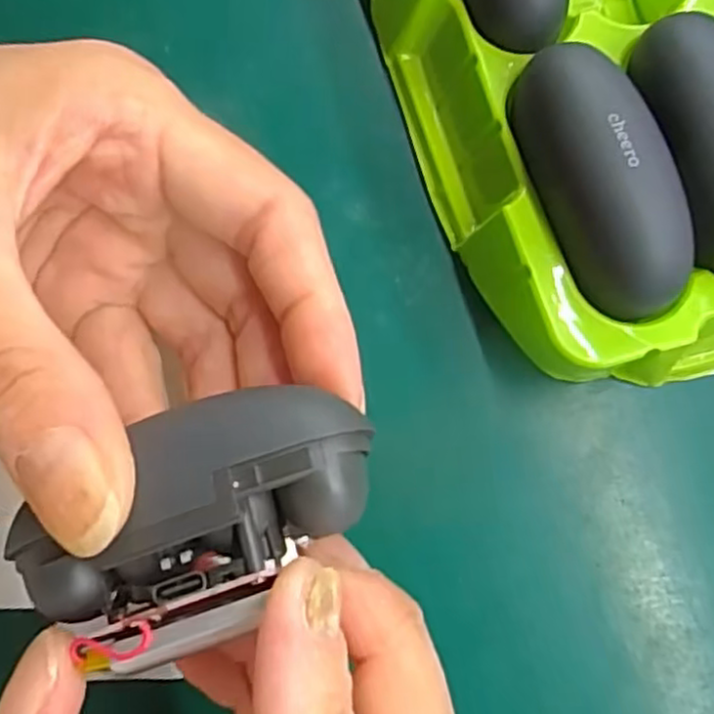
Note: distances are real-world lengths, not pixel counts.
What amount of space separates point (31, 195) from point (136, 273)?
0.033 meters

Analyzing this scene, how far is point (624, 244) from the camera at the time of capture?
0.501ft

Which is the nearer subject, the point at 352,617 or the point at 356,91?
the point at 352,617

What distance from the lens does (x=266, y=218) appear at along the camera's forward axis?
0.137 metres

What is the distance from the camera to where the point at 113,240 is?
0.156m

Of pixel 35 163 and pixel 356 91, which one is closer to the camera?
pixel 35 163

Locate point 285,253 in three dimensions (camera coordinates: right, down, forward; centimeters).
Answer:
(-1.4, -2.0, 13.5)

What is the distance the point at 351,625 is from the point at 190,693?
0.267 ft

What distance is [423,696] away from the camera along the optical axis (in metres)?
0.114

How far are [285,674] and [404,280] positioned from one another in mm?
117

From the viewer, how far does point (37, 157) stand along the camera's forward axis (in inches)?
5.03

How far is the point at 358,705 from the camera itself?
0.115 metres

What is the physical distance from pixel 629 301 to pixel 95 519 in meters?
0.120

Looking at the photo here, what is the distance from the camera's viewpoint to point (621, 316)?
6.40 inches

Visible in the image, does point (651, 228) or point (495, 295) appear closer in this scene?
point (651, 228)

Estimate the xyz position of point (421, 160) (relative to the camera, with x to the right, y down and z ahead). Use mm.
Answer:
(18, -56, 199)

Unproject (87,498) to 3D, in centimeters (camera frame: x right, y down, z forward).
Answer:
(-4.0, 2.1, 10.7)

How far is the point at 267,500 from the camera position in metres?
0.119

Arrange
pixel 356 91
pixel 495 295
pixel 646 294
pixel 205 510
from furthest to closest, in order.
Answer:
pixel 356 91 → pixel 495 295 → pixel 646 294 → pixel 205 510

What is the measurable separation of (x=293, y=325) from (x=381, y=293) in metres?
0.066

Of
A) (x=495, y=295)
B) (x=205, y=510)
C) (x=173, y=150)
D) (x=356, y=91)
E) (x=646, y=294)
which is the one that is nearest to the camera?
(x=205, y=510)

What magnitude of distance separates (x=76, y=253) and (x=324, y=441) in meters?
0.080

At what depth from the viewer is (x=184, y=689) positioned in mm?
179
